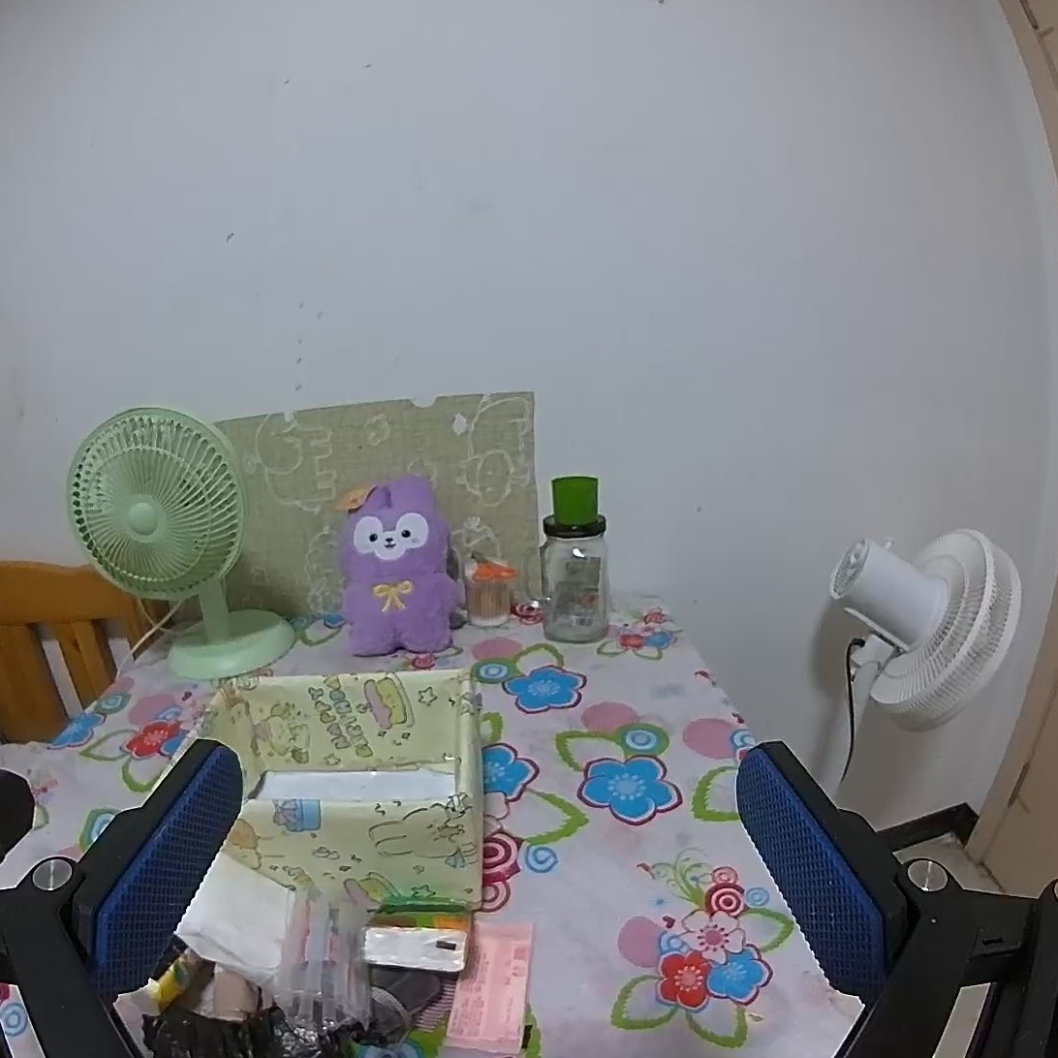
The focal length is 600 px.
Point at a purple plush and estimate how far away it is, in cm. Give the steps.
Position in the image: (398, 596)
Endpoints: (341, 569), (446, 562)
Size in pixels = √((446 − 341)² + (569 − 562)²) = 105 px
Real size ≈ 12.6 cm
Depth = focal length × real size / size in pixels = 600 × 12.6 / 105 = 72.0 cm
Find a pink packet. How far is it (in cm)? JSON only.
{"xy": [490, 989], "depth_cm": 26.9}
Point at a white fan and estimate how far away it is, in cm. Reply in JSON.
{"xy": [942, 613], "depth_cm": 61.6}
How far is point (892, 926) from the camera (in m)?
0.05
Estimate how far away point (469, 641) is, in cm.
71.0
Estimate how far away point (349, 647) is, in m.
0.72
